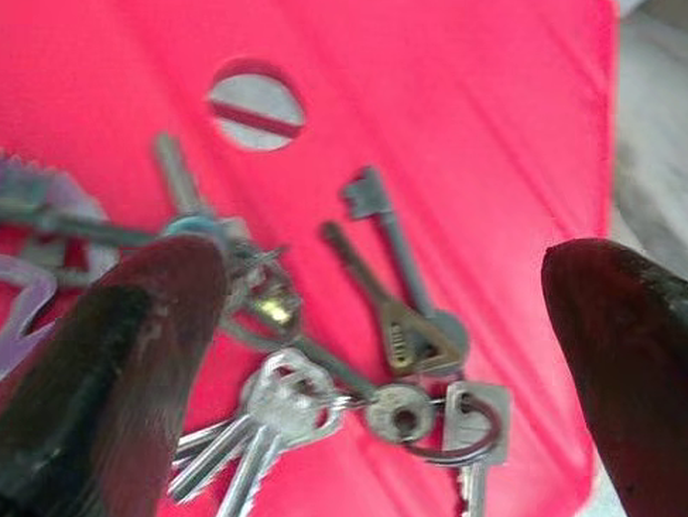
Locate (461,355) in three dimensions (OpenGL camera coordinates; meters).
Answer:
(0.035, -0.029, -0.171)

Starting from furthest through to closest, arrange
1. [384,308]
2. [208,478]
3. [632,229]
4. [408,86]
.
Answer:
[632,229] → [408,86] → [384,308] → [208,478]

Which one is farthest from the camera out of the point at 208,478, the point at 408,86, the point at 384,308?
the point at 408,86

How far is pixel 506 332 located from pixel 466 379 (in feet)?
0.070

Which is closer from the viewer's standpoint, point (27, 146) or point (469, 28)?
point (27, 146)

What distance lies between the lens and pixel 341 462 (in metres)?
0.160

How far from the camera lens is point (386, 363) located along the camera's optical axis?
172 millimetres

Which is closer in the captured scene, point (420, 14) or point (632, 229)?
point (420, 14)

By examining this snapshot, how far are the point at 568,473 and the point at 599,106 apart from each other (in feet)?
0.444

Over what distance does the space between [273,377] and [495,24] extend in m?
0.157

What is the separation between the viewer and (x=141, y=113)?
16.8 cm

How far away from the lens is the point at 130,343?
6.5cm

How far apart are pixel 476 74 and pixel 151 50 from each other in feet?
0.376

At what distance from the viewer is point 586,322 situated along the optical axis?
86 millimetres

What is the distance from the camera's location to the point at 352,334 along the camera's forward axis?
171 millimetres

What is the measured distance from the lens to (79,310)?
69 mm

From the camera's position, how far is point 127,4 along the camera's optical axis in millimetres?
175

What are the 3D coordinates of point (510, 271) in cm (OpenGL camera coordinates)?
(5.5, -0.4, -19.0)

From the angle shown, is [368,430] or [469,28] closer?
[368,430]

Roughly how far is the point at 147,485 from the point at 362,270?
108 mm

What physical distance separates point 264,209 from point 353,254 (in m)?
0.030

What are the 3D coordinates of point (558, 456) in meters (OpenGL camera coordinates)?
(0.067, -0.062, -0.181)

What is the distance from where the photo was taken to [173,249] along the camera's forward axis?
0.087 m
